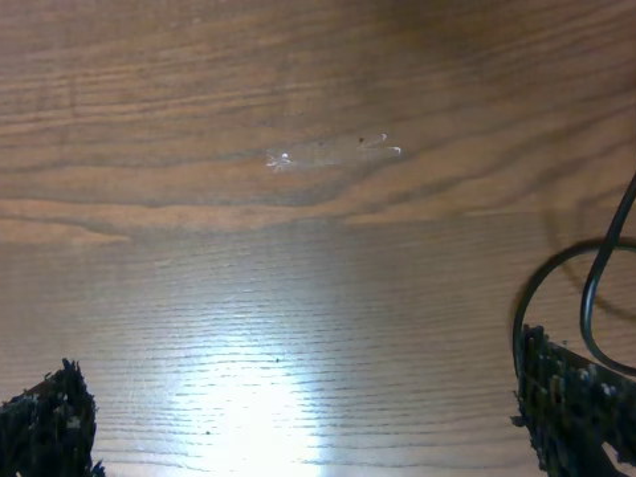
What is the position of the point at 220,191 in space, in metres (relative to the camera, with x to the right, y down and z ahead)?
(-0.063, -0.030, 0.274)

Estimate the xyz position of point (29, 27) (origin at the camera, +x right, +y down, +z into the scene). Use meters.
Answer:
(-0.189, -0.139, 0.266)

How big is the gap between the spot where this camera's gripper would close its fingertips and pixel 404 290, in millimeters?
193

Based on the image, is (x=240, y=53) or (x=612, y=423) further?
(x=240, y=53)

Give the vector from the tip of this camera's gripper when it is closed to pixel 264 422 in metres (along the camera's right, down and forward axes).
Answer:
(-0.030, 0.091, 0.196)

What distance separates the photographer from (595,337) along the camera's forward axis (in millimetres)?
277

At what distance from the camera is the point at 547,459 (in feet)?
0.288

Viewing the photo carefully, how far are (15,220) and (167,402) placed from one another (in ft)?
0.538

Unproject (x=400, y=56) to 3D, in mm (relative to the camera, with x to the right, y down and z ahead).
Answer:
(49, -110, 262)

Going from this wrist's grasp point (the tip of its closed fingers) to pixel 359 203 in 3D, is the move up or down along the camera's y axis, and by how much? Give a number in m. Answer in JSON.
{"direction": "up", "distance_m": 0.056}

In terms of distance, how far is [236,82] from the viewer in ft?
0.874

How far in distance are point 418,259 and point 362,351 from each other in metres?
0.070

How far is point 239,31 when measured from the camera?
10.35 inches

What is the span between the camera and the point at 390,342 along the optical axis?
0.282 metres

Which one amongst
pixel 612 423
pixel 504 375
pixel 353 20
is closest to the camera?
pixel 612 423

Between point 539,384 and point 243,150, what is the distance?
221 millimetres

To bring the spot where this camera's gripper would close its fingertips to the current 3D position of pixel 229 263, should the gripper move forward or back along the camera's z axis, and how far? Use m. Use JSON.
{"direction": "forward", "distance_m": 0.185}

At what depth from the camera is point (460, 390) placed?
0.931 ft

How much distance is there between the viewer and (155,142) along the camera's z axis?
10.71 inches

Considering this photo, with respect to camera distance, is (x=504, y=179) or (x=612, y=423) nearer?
(x=612, y=423)

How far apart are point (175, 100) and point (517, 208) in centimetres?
22.4

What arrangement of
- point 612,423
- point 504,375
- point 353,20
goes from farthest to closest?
1. point 504,375
2. point 353,20
3. point 612,423

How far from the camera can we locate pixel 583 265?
0.272 m

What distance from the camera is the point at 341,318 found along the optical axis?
0.923ft

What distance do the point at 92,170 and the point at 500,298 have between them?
27.7cm

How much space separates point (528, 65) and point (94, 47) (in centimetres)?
26.9
